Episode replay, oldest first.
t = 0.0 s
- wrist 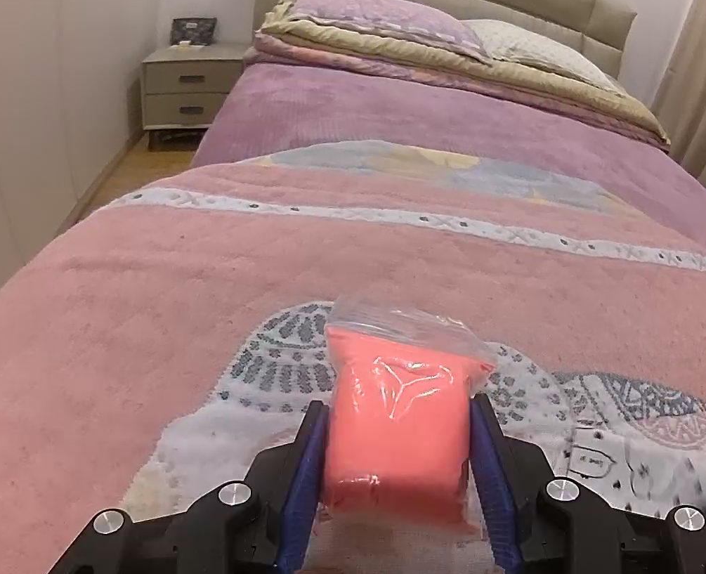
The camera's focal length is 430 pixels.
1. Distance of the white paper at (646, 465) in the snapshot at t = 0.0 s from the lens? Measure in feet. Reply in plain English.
The scene depth at the white paper at (646, 465) in the snapshot at t = 0.0 s is 0.4 feet.
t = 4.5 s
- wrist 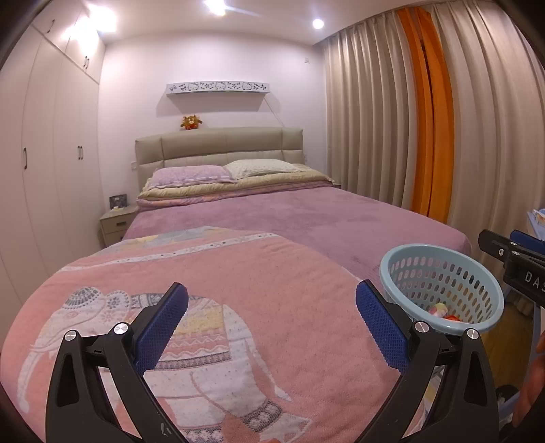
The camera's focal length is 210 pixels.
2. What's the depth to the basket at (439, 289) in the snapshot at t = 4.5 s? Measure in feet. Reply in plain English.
The basket at (439, 289) in the snapshot at t = 4.5 s has a depth from the camera of 1.1 feet.
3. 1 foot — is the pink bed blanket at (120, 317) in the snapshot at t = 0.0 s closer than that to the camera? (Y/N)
Y
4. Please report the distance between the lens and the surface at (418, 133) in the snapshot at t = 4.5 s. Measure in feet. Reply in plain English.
As far as I can tell, the surface at (418, 133) in the snapshot at t = 4.5 s is 4.5 feet from the camera.
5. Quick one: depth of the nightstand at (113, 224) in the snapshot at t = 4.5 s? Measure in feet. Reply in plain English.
In camera coordinates, the nightstand at (113, 224) in the snapshot at t = 4.5 s has a depth of 5.1 feet.
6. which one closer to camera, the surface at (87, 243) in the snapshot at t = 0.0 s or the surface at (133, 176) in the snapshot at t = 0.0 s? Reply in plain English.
Of the surface at (87, 243) in the snapshot at t = 0.0 s and the surface at (133, 176) in the snapshot at t = 0.0 s, the shallower in depth is the surface at (87, 243) in the snapshot at t = 0.0 s.
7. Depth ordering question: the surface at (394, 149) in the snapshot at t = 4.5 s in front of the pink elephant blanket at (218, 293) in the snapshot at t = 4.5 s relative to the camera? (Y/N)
N
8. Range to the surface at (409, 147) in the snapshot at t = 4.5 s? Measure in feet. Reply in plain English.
As far as I can tell, the surface at (409, 147) in the snapshot at t = 4.5 s is 4.8 feet from the camera.
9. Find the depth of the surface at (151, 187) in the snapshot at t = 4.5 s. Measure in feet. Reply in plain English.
Seen from the camera, the surface at (151, 187) in the snapshot at t = 4.5 s lies at a depth of 4.5 feet.
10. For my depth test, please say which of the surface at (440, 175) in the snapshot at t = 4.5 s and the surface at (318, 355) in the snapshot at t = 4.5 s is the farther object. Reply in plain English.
Of the surface at (440, 175) in the snapshot at t = 4.5 s and the surface at (318, 355) in the snapshot at t = 4.5 s, the one farther from the camera is the surface at (440, 175) in the snapshot at t = 4.5 s.
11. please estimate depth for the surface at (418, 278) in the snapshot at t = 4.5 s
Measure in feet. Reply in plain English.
The distance between the lens and the surface at (418, 278) in the snapshot at t = 4.5 s is 1.2 feet.
